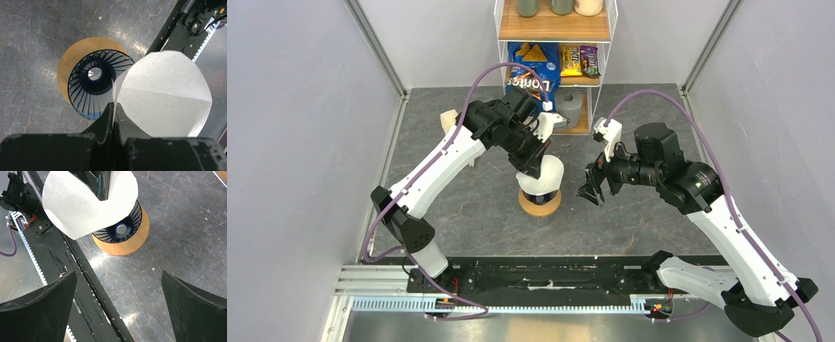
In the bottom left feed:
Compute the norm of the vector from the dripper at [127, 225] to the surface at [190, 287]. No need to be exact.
approximately 24 cm
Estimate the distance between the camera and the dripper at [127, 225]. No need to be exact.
approximately 32 cm
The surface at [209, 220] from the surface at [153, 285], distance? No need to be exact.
approximately 24 cm
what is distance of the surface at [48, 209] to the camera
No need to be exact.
approximately 18 cm
